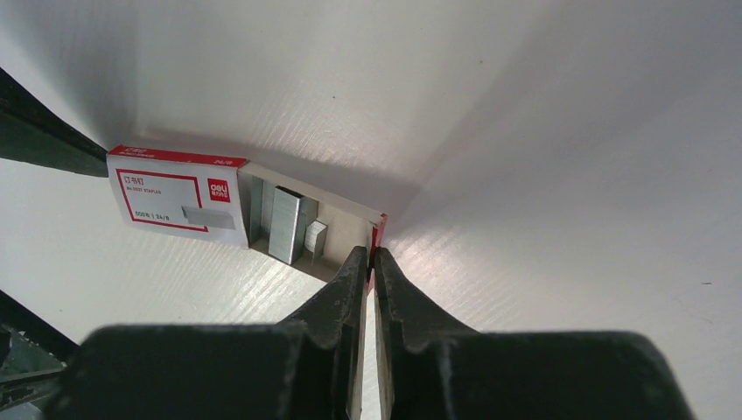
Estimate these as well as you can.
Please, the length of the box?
Roughly 12.0 centimeters at its longest.

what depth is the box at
I'd estimate 15.5 centimeters.

